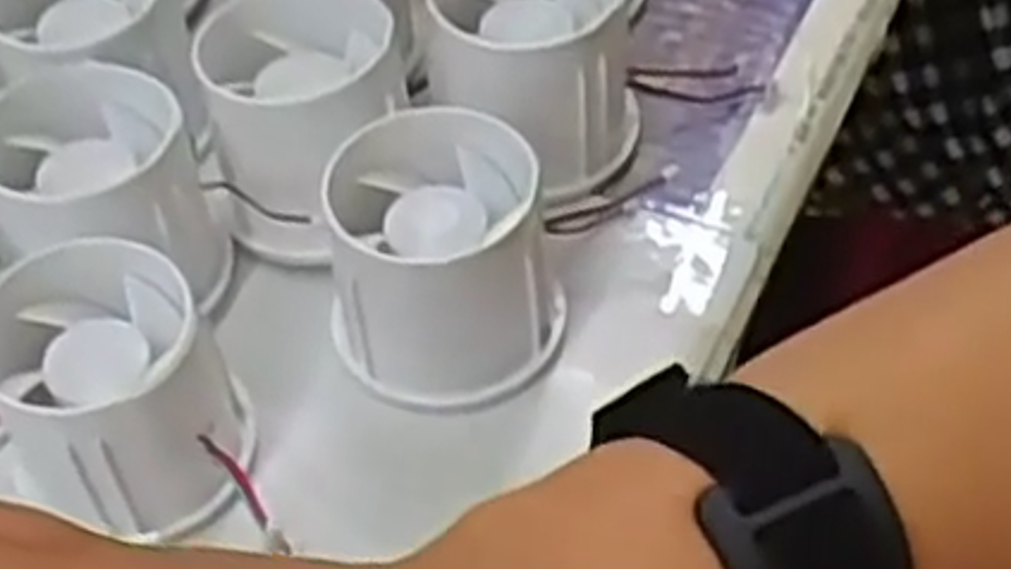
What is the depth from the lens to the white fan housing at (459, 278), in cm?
37.9
